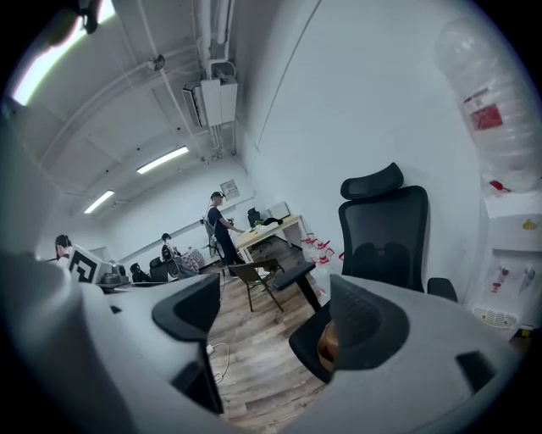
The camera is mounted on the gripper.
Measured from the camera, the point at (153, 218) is 292 cm away.
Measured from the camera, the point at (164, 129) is 183 cm away.
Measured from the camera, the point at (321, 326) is 46 cm away.
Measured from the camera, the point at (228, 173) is 367 cm away.
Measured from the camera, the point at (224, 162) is 364 cm away.
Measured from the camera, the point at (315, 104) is 75 cm away.
